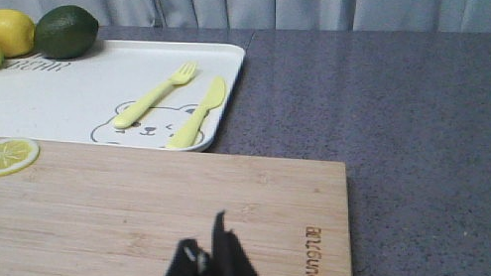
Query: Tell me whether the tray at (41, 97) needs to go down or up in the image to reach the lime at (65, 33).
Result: up
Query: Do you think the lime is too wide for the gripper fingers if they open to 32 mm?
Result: yes
